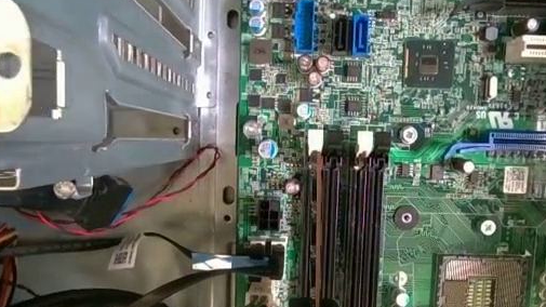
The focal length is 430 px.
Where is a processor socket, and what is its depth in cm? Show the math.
Position in the image: (477, 295)
Edge pixels: (437, 297), (522, 299)
Span in the image = sqrt((522 - 437)^2 + (299 - 297)^2) = 85 px
True span ≈ 4.1 cm
Depth = focal length * true span / span in the image = 430 * 4.1 / 85 = 20.7 cm
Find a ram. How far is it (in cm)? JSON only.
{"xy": [316, 242], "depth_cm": 19.5}
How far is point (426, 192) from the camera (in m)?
0.201
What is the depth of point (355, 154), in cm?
19.4
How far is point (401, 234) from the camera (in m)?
0.203
